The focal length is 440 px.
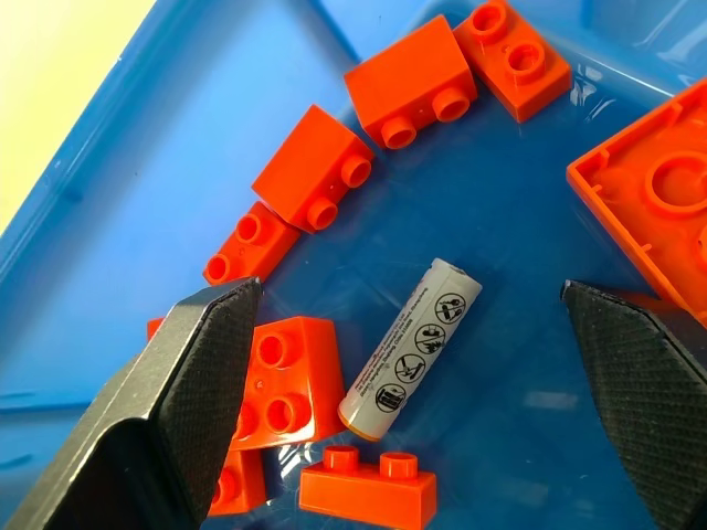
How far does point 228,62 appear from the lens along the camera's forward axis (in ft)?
0.44

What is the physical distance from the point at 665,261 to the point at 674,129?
0.03 metres

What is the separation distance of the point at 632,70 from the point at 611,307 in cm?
6.1

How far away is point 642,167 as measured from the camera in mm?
94

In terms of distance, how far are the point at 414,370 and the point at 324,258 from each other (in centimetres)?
4.4

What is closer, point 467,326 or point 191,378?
point 191,378

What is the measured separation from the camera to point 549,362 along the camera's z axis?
0.10 meters

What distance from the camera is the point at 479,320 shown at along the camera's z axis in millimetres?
110

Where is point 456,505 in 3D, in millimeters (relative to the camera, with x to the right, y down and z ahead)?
(26, 59, 105)

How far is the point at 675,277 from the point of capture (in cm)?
8.9

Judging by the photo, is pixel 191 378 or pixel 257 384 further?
pixel 257 384

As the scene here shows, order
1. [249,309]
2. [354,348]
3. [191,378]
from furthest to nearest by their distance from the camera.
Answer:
[354,348], [249,309], [191,378]

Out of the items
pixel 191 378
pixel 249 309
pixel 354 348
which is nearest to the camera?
pixel 191 378

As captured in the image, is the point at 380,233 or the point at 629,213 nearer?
the point at 629,213

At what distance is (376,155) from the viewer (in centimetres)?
12.9

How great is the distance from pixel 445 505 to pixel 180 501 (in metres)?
0.07

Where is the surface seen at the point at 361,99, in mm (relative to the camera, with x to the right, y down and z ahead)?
(4, -44, 116)

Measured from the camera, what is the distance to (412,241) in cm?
12.2

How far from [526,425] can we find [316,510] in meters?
0.06

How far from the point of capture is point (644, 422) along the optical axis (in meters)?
0.07

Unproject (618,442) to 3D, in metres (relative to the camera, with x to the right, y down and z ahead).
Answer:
(0.048, 0.032, 0.077)

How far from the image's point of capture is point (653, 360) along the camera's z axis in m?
0.07
